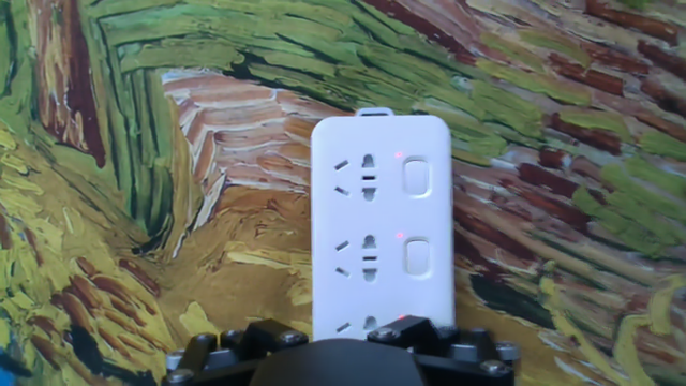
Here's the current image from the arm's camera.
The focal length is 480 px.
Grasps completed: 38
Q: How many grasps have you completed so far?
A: 38 grasps
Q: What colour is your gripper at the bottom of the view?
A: Your gripper is black.
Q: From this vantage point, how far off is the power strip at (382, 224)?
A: around 0.243 metres
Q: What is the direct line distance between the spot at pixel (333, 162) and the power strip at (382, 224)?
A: around 0.040 metres
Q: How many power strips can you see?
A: There is one power strip in view.
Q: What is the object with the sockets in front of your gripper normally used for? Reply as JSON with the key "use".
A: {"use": "supplying electricity to several plugged-in devices"}
